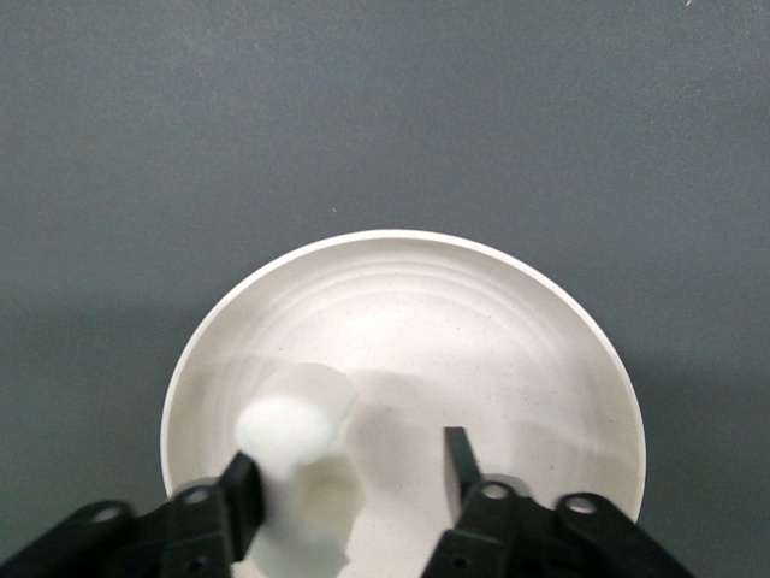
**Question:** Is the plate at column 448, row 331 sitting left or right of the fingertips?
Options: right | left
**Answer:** right

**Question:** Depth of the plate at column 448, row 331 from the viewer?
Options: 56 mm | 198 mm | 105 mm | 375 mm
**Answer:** 198 mm

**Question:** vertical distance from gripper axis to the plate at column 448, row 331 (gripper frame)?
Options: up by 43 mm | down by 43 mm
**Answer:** up by 43 mm

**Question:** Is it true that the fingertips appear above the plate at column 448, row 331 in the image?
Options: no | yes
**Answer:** no

